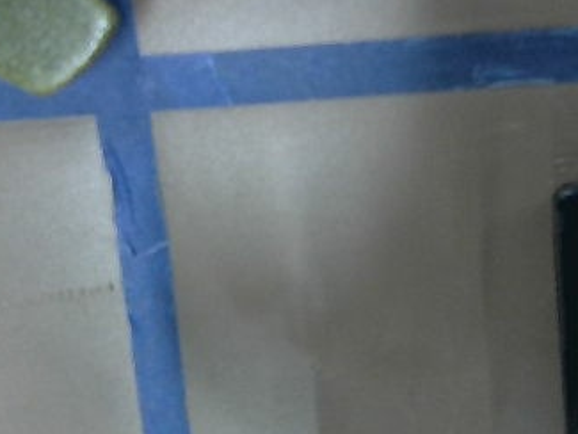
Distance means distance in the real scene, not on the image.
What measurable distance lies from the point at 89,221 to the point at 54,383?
0.119ft

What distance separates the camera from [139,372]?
17.0 centimetres

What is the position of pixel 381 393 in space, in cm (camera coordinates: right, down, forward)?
(1.9, 3.6, 16.7)

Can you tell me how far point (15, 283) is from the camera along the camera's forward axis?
0.545 feet

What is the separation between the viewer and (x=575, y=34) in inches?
5.70

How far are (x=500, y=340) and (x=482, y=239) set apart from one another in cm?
2.2

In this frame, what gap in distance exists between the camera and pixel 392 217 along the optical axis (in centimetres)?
15.6

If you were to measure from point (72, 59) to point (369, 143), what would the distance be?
5.4cm

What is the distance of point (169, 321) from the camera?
166 millimetres

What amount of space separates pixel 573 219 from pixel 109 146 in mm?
86

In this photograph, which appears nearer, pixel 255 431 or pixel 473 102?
pixel 473 102

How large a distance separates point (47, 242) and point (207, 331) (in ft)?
0.12

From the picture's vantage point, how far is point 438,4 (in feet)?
0.48

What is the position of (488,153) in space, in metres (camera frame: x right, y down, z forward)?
(0.037, -0.012, 0.152)

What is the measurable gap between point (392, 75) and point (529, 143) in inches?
1.11

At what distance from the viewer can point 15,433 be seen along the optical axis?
0.18 m

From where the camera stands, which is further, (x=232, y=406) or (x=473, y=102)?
(x=232, y=406)

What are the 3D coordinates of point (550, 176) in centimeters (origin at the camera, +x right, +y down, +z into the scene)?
(4.9, -0.7, 15.2)

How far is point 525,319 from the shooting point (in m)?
0.16

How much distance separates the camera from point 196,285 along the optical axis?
16.3 cm
